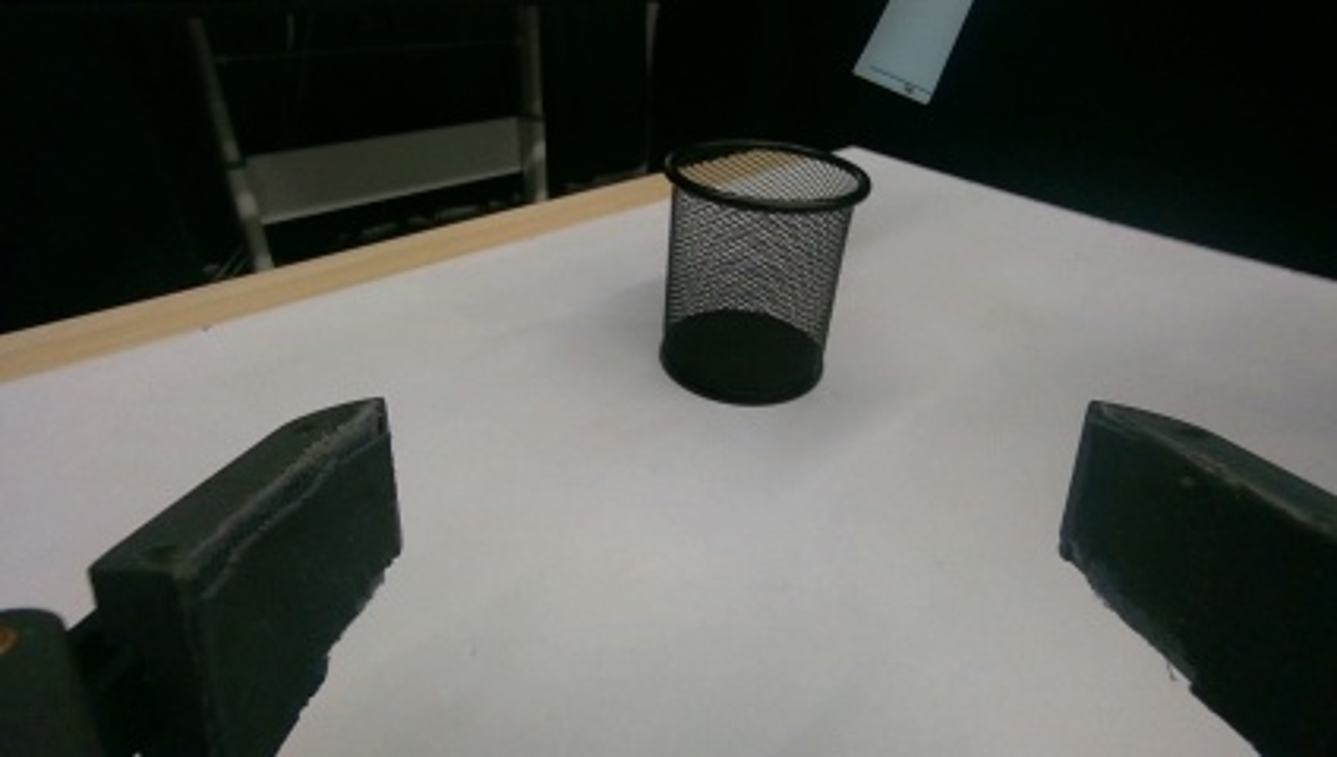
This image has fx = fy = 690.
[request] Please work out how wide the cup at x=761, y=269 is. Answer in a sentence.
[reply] The cup at x=761, y=269 has a width of 7.6 centimetres.
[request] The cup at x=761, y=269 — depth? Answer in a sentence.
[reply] The estimated depth of the cup at x=761, y=269 from the camera is 28.5 centimetres.
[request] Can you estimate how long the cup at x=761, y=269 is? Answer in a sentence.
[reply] The actual length of the cup at x=761, y=269 is close to 12.8 centimetres.
